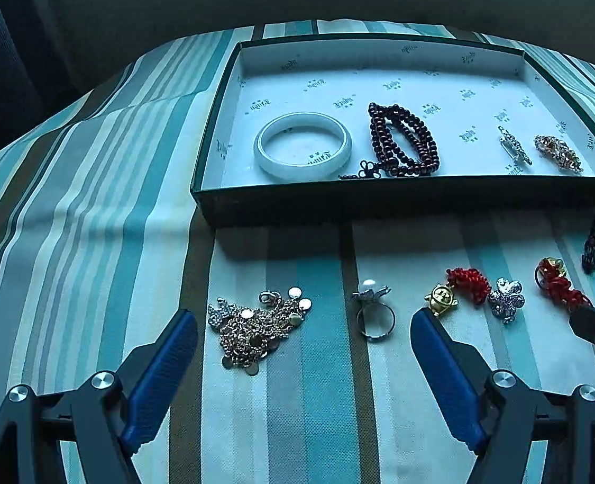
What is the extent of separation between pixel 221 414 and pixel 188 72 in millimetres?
388

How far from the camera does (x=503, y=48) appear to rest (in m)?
0.268

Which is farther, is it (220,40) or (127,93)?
(220,40)

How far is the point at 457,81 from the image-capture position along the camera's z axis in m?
0.279

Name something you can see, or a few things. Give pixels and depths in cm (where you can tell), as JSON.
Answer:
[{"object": "white bangle", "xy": [303, 147]}, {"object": "striped cloth", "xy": [67, 216], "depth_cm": 21.5}, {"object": "ring", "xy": [374, 311]}, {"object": "box", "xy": [411, 200], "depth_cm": 17.6}]

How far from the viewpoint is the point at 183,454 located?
0.414 feet

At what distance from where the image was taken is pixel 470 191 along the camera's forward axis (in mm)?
168

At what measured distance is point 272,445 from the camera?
0.422 feet

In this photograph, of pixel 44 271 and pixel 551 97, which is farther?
pixel 551 97

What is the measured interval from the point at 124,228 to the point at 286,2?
2.124ft

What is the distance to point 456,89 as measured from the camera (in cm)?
27.0

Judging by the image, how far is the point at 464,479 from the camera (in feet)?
0.352

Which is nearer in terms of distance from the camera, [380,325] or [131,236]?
[380,325]

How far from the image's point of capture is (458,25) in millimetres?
598

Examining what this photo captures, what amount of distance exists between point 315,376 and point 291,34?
0.445 m

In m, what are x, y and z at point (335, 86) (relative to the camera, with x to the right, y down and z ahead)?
(0.035, -0.146, 0.278)

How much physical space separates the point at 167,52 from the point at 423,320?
20.33 inches

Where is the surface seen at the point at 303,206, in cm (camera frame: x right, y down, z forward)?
(0.4, -2.0, 17.9)
